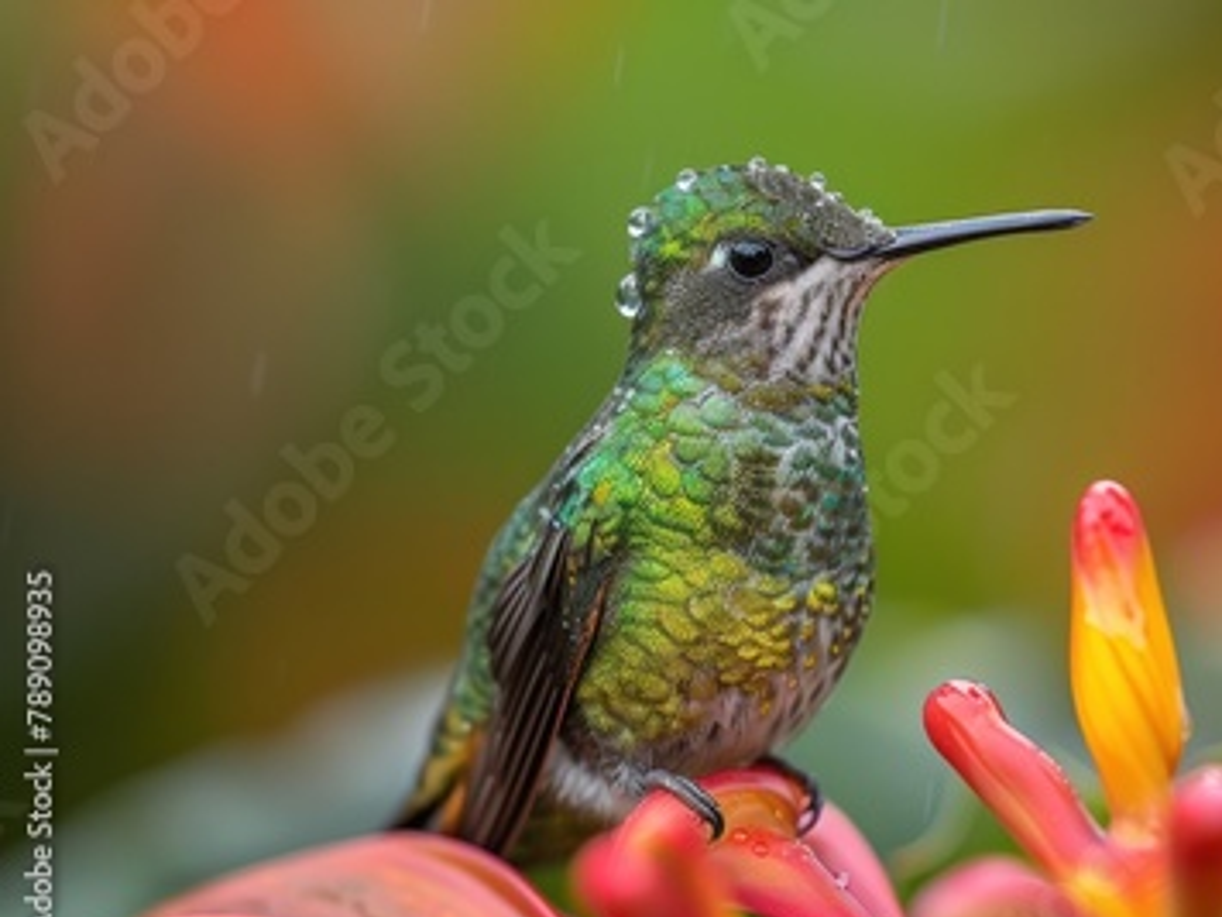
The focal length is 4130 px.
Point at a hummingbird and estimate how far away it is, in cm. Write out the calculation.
Location: (684, 530)
Opposite edges: (520, 860), (842, 200)
Apparent span = √((842 − 520)² + (860 − 200)²) = 734 px
Real span ≈ 5.8 cm
Depth = focal length × real span / apparent span = 4130 × 5.8 / 734 = 32.6 cm
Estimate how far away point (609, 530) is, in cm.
32.7
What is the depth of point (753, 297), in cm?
32.3
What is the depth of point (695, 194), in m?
0.327
